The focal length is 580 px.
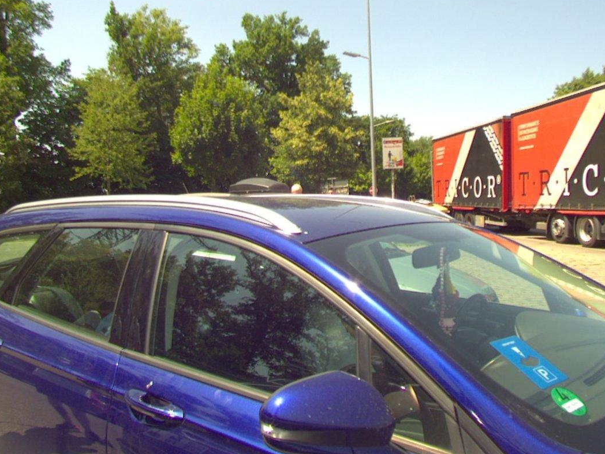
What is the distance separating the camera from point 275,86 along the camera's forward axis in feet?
230

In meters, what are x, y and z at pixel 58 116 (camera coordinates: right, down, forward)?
(-16.48, -7.24, 37.94)

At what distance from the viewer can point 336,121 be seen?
80.2 feet

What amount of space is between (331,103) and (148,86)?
23467 millimetres

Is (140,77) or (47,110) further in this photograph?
(140,77)

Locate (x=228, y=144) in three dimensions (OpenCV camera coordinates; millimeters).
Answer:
(-4480, -4777, 34181)

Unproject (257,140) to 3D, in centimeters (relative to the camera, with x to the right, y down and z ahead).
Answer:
(-290, -535, 3613)

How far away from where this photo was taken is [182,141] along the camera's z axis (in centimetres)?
3415

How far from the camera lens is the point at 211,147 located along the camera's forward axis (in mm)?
35070

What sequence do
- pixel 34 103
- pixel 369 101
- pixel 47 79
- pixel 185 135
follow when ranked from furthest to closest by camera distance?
1. pixel 47 79
2. pixel 34 103
3. pixel 185 135
4. pixel 369 101

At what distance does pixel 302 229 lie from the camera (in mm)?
2584

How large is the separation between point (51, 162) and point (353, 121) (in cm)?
2549

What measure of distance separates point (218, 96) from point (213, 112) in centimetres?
167

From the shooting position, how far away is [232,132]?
34.3 m

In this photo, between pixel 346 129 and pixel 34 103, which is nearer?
pixel 346 129

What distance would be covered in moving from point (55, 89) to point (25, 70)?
248 centimetres

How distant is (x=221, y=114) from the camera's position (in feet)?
113

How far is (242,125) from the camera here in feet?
113

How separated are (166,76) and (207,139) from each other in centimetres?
1774

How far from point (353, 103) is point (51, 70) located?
2822 cm

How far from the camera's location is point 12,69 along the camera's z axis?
113ft

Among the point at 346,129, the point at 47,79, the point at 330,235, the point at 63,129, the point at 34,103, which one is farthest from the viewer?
the point at 47,79
